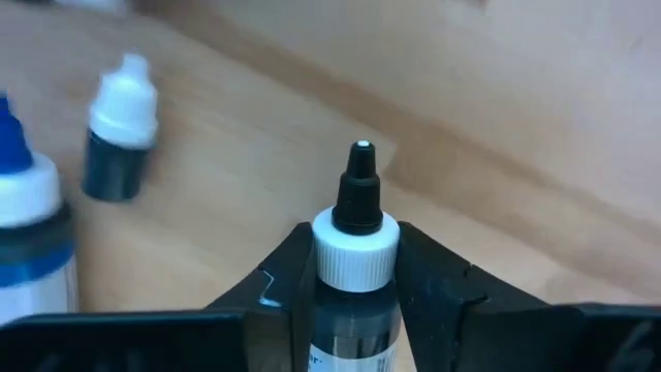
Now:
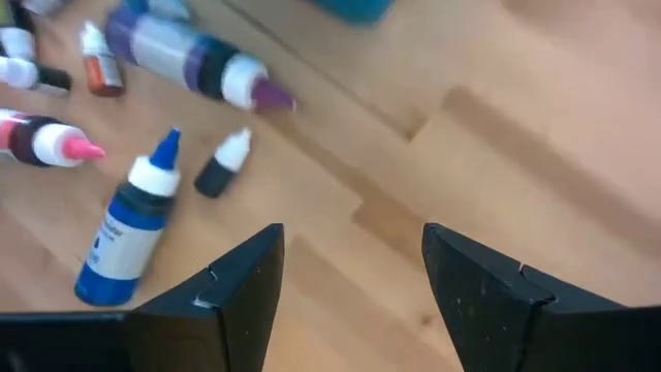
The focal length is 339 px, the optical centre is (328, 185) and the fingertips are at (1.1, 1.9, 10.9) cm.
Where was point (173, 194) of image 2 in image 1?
[59, 203]
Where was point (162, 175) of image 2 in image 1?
[17, 183]
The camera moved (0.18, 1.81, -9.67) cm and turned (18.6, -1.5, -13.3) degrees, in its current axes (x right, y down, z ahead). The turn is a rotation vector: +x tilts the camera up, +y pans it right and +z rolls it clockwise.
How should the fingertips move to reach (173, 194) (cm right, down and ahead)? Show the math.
Match in image 1: (59, 203)
Lens distortion: small
Corrected for the turn = (59, 203) rotated by (-18.6, 1.5, 13.3) degrees = (53, 251)
Shift in x = 53 - 173 = -120 px
Pixels from centre = 53 - 328 = -275 px
Depth = (focal length * move right - pixels from centre * move ahead) / shift = (339 * 0.18 - (-275) * (-9.67)) / (-120) = (61.02 - 2659.25) / (-120) = -2598.23 / (-120) = 21.7 cm
Right of the camera = (x - centre x) * depth / focal length = (173 - 328) * 21.7 / 339 = -9.9 cm
Down from the camera = (y - centre y) * depth / focal length = (194 - 185) * 21.7 / 339 = 0.6 cm
From the fingertips = (right, down, depth) - fingertips = (-9.9, 0.6, 21.7) - (1.1, 1.9, 10.9) = (-11.0, -1.3, 10.8) cm
Is that point where the fingertips would close? no
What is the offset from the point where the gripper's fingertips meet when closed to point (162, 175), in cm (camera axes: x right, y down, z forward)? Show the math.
Match in image 1: (17, 183)
Lens distortion: small
Corrected for the turn = (17, 183) rotated by (-18.6, 1.5, 13.3) degrees = (24, 222)
Shift in x = 24 - 162 = -138 px
Pixels from centre = 24 - 328 = -304 px
Depth = (focal length * move right - pixels from centre * move ahead) / shift = (339 * 0.18 - (-304) * (-9.67)) / (-138) = (61.02 - 2939.68) / (-138) = -2878.66 / (-138) = 20.9 cm
Right of the camera = (x - centre x) * depth / focal length = (162 - 328) * 20.9 / 339 = -10.2 cm
Down from the camera = (y - centre y) * depth / focal length = (175 - 185) * 20.9 / 339 = -0.6 cm
From the fingertips = (right, down, depth) - fingertips = (-10.2, -0.6, 20.9) - (1.1, 1.9, 10.9) = (-11.3, -2.5, 10.0) cm
Is that point where the fingertips would close? no
